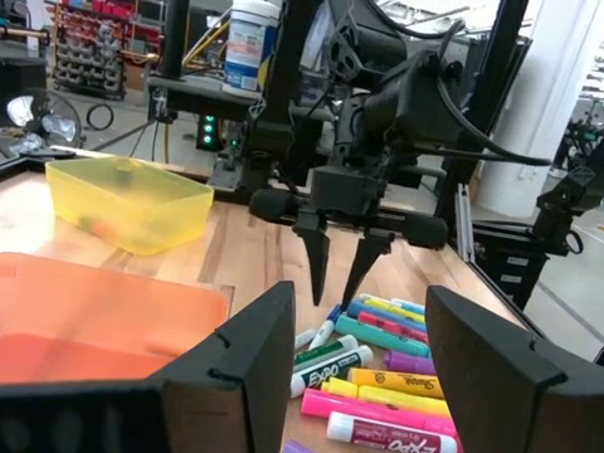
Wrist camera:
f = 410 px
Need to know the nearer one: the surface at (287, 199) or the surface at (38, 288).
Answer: the surface at (38, 288)
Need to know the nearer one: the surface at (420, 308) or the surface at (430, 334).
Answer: the surface at (430, 334)
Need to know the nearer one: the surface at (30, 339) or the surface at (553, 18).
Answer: the surface at (30, 339)
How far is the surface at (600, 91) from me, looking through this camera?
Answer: 435 cm
